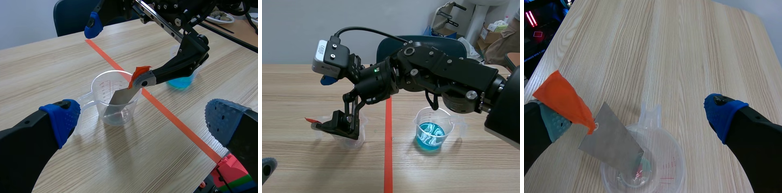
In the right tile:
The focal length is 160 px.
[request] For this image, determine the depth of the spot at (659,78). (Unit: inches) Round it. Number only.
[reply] 13
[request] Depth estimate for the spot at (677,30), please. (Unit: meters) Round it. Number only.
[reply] 0.43
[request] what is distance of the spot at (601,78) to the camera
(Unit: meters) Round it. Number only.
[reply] 0.31
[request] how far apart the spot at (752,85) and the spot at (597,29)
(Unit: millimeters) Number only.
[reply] 403
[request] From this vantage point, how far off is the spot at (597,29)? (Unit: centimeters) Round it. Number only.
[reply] 37
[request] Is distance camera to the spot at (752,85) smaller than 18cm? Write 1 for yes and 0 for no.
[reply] 0
